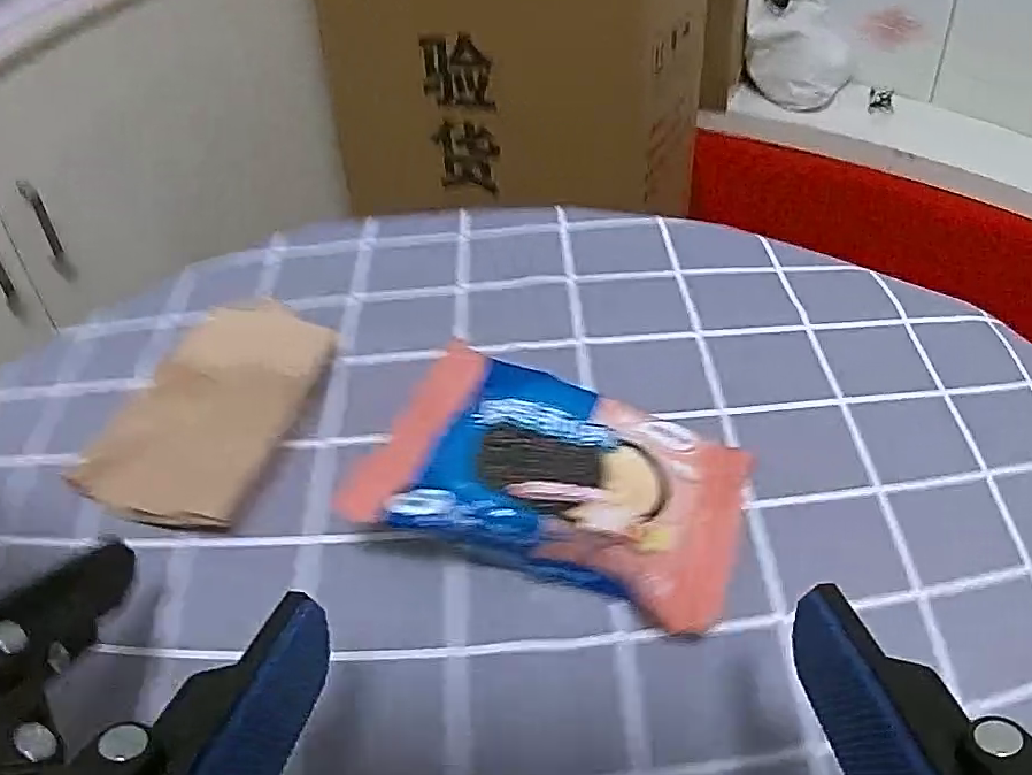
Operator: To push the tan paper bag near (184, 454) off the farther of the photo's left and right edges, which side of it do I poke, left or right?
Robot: left
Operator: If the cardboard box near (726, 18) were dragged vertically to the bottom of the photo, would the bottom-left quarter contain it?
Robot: no
